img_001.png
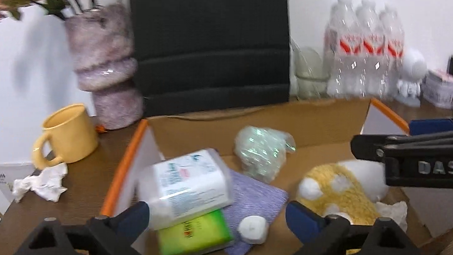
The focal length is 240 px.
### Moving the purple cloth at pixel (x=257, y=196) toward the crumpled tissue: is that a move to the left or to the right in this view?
left

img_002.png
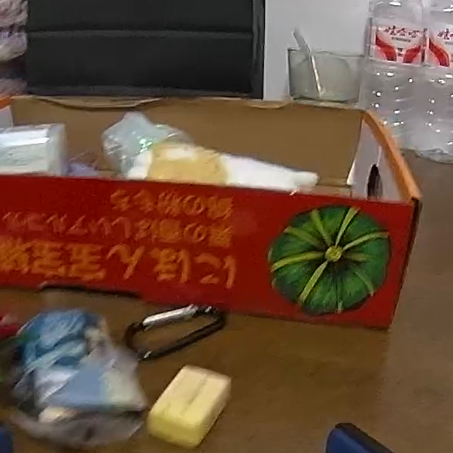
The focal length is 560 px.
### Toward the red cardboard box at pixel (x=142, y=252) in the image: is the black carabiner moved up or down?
up

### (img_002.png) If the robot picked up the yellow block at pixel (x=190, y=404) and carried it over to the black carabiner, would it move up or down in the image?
up

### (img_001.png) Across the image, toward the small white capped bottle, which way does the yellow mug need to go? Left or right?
right

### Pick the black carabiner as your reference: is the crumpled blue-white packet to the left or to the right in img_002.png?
left

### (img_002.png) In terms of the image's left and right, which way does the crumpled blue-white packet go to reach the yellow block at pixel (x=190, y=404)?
right

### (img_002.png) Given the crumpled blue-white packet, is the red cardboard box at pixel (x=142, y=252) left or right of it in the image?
right

